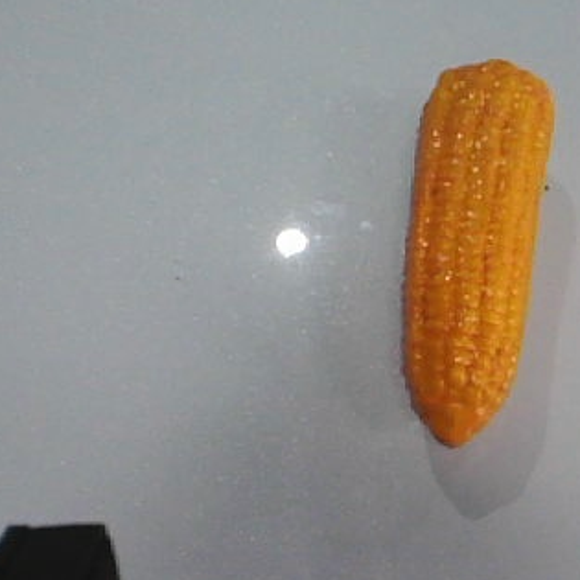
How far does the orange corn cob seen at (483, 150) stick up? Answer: 0.04 m
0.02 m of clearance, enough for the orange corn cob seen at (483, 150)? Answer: No
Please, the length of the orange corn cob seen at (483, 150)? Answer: 0.13 m
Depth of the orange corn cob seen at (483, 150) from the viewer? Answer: 0.30 m
